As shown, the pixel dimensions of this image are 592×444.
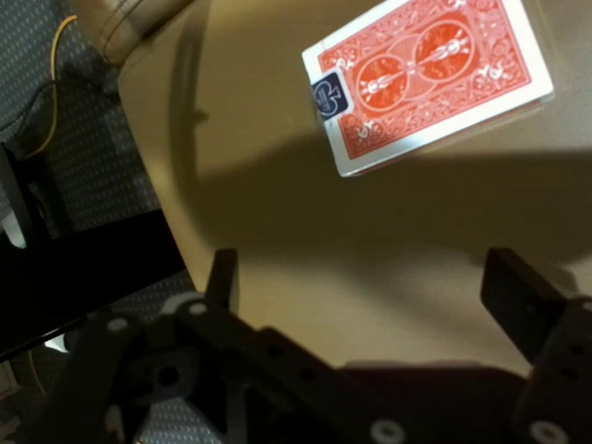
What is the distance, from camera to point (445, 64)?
191 millimetres

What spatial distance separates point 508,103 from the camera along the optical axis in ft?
0.603

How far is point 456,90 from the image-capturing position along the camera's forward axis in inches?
7.53

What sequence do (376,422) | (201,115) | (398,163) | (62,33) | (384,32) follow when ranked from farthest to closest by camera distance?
(62,33)
(201,115)
(398,163)
(384,32)
(376,422)

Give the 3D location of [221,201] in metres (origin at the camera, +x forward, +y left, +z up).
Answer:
(0.327, 0.054, 0.015)

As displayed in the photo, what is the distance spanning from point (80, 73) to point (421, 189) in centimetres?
104.9

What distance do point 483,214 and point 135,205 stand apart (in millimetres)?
954

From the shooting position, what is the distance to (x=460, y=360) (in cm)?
24.7

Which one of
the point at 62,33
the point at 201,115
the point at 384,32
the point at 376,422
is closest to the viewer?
the point at 376,422

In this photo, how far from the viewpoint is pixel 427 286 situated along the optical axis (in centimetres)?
24.9

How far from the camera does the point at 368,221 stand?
0.261 metres

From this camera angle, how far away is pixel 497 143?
216 mm

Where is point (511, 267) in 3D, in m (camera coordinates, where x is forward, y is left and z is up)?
(0.145, -0.068, -0.014)

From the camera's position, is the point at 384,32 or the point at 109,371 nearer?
the point at 109,371

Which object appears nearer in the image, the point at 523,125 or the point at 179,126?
the point at 523,125

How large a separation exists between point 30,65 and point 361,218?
1213mm

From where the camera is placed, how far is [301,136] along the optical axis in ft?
0.916

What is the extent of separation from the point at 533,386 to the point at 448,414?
0.052 feet

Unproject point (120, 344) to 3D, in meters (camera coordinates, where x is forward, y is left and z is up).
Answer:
(0.098, 0.039, -0.027)

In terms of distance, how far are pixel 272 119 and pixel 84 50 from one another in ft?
3.064

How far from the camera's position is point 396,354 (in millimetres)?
269

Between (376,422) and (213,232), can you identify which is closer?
(376,422)

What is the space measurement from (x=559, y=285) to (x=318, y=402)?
0.575 feet
